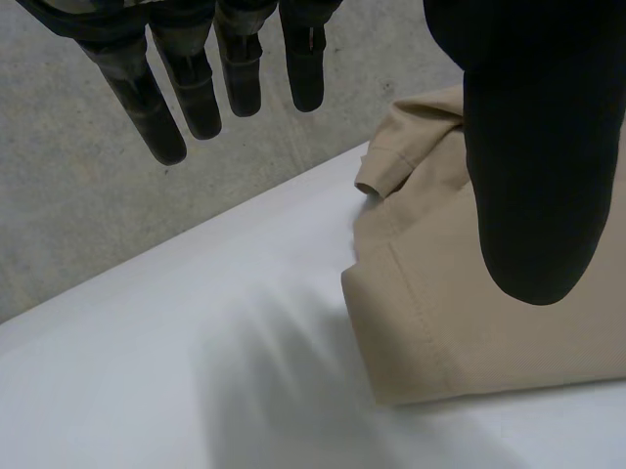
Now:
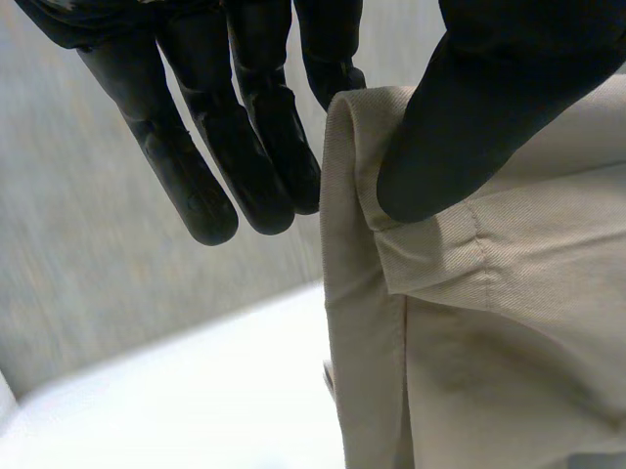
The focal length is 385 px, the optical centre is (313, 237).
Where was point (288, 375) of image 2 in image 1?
[286, 255]
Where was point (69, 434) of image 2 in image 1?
[20, 360]
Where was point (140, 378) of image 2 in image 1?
[107, 291]
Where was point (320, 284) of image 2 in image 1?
[316, 166]
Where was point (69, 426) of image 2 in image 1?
[21, 353]
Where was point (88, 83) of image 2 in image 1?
out of view
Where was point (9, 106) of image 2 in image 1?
out of view
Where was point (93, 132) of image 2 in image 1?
out of view
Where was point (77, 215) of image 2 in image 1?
out of view
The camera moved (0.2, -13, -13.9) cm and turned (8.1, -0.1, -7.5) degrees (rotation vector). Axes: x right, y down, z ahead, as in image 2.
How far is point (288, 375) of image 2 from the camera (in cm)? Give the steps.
In image 1: (286, 255)
Lens distortion: small
Corrected for the turn = (286, 255) rotated by (-8.1, 0.1, 7.5) degrees = (280, 306)
Parallax in y = 306 − 375 = -69 px
Pixels from centre = 306 − 237 = 69 px
Depth = (focal length × move down − pixels from centre × move ahead) ÷ parallax = (385 × (-13) − 69 × (-13.9)) ÷ (-69) = (-5005 − (-959.1)) ÷ (-69) = -4045.9 ÷ (-69) = 58.6 cm
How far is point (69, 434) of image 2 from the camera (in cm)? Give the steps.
In image 1: (20, 360)
Lens distortion: small
Corrected for the turn = (20, 360) rotated by (-8.1, 0.1, 7.5) degrees = (-11, 380)
Parallax in x = -11 − 69 = -80 px
Pixels from centre = -11 − 313 = -324 px
Depth = (focal length × move right − pixels from centre × move ahead) ÷ parallax = (385 × 0.2 − (-324) × (-13.9)) ÷ (-80) = (77 − 4503.6) ÷ (-80) = -4426.6 ÷ (-80) = 55.3 cm
